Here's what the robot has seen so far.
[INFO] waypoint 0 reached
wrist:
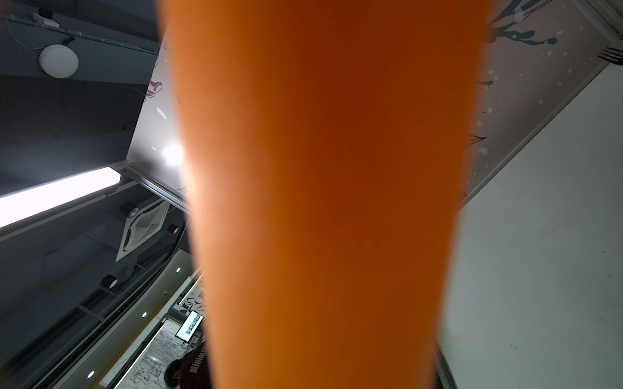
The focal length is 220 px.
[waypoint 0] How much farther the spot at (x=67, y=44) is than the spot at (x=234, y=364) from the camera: one thousand five hundred seventy-nine millimetres.
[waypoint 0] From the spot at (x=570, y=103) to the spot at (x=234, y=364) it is seven hundred sixty-nine millimetres.
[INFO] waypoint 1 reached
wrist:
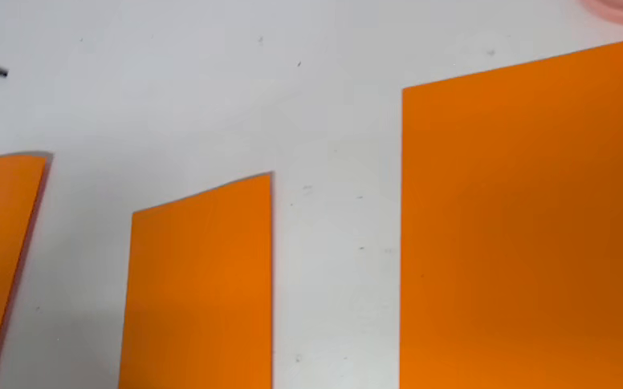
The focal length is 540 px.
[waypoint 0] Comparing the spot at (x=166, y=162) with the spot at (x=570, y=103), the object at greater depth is the spot at (x=166, y=162).
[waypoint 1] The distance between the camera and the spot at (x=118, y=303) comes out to three hundred forty-two millimetres.
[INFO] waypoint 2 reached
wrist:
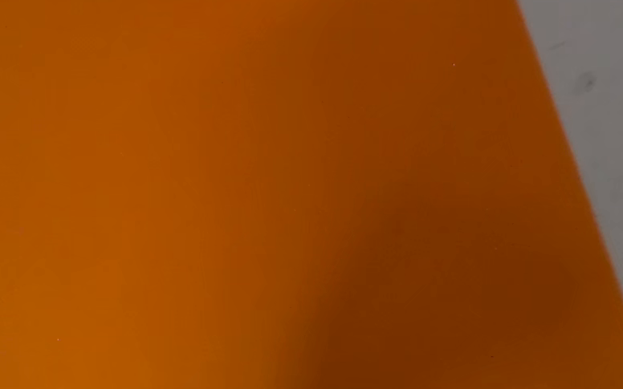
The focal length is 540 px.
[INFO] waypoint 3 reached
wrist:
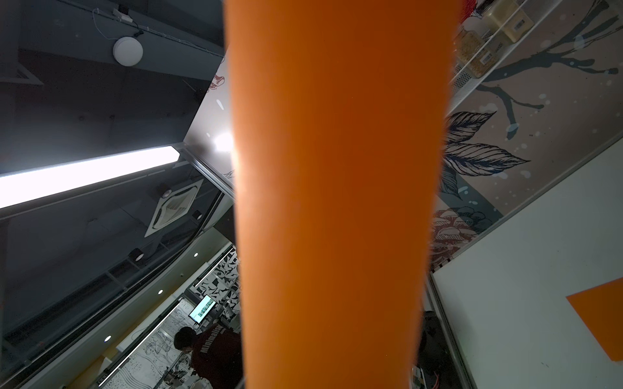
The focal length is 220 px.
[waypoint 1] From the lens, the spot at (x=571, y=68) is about two hundred seventy-one millimetres away.
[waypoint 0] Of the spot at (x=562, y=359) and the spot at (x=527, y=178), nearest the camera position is the spot at (x=562, y=359).
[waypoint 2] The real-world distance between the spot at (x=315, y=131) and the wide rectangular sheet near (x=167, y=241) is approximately forty-four millimetres.
